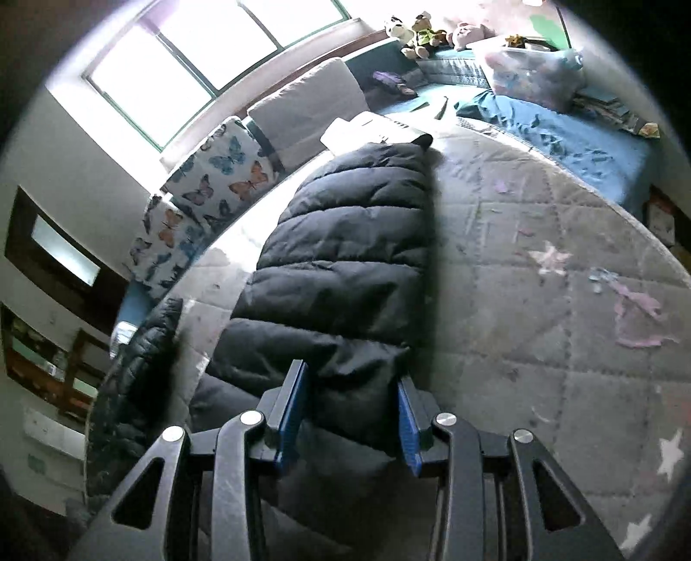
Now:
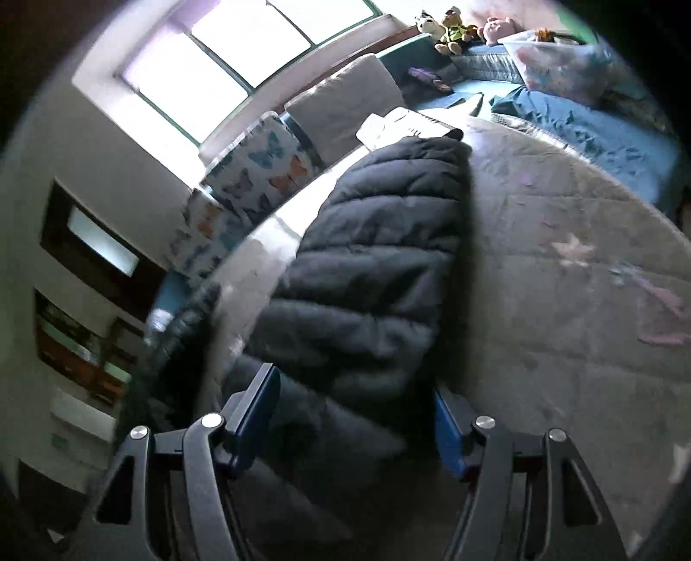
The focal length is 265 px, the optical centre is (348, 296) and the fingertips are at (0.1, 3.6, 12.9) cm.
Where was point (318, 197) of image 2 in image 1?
[278, 206]
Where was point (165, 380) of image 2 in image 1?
[131, 402]
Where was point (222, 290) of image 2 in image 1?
[185, 304]
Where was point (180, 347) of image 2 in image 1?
[144, 366]
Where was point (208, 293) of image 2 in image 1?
[170, 307]
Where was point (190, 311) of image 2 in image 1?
[153, 328]
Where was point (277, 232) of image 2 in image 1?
[238, 241]
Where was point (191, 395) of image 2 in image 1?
[158, 418]
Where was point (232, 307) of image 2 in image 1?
[196, 322]
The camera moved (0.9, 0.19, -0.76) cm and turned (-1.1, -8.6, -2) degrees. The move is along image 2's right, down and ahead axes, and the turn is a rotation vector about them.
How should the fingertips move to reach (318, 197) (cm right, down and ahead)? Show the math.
Match in image 1: (278, 206)
Lens distortion: too large to triangulate
Depth ≈ 28.9 cm
Right of the camera ≈ -3.5 cm
Down from the camera ≈ -11.4 cm
From the fingertips = (right, down, depth) - fingertips = (-3.5, -11.4, 28.9) - (0.1, 3.6, 12.9) = (-3.6, -15.0, 16.0) cm
Is that point where the fingertips would close? no
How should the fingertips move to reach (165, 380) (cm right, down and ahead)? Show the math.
Match in image 1: (131, 402)
Lens distortion: too large to triangulate
Depth ≈ 21.6 cm
Right of the camera ≈ -18.9 cm
Down from the camera ≈ 8.7 cm
From the fingertips = (right, down, depth) - fingertips = (-18.9, 8.7, 21.6) - (0.1, 3.6, 12.9) = (-19.0, 5.1, 8.7) cm
Is that point where the fingertips would close? no
